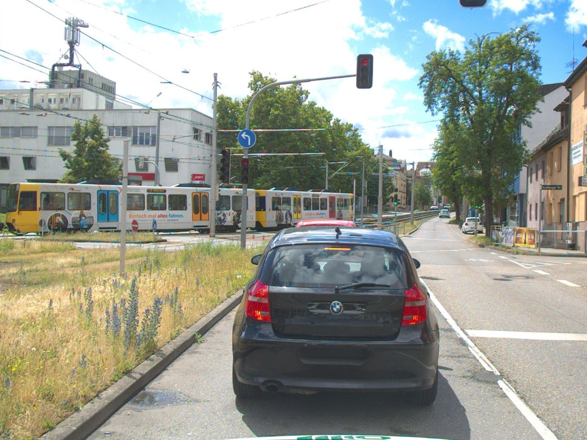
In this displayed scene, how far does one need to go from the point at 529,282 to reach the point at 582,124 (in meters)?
17.6

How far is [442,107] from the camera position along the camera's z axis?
3933 cm

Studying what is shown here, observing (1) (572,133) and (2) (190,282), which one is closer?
(2) (190,282)

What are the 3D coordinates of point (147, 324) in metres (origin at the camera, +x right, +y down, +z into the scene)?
(-1.52, 1.04, 6.22)

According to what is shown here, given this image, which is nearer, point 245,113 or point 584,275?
point 584,275

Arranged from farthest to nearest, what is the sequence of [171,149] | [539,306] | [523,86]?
1. [171,149]
2. [523,86]
3. [539,306]

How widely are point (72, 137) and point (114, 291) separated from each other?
55595 mm

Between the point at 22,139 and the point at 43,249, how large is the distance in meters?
58.0

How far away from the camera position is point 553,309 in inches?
402

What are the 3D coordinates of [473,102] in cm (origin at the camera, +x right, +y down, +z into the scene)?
(1204, -749, 3921)

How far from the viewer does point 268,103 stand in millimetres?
75450

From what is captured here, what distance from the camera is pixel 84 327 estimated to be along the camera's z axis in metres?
7.19

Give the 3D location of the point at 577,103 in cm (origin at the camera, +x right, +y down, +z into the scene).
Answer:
(1454, -567, 2981)

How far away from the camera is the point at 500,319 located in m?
9.18

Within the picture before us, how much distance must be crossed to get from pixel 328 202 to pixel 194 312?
52168 mm

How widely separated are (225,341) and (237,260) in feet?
23.3

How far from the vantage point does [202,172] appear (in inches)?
2844

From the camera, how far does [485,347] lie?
727 cm

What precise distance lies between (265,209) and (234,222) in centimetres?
371

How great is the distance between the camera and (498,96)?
115 feet

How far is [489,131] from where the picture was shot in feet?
118

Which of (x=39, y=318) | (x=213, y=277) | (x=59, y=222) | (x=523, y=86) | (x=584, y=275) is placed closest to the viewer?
(x=39, y=318)
